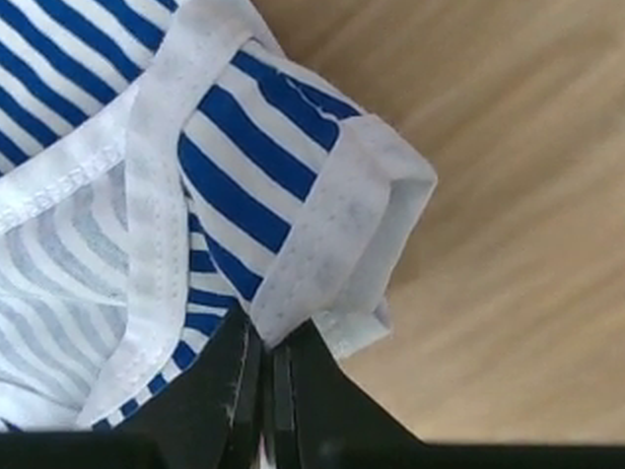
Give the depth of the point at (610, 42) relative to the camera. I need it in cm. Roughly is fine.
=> ~14cm
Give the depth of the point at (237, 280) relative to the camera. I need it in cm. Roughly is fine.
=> ~14cm
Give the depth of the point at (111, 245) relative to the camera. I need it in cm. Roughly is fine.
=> ~16cm
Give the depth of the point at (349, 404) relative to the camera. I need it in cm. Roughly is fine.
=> ~10cm
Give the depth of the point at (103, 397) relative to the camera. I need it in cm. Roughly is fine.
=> ~18cm
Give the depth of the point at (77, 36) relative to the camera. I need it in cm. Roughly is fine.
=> ~15cm
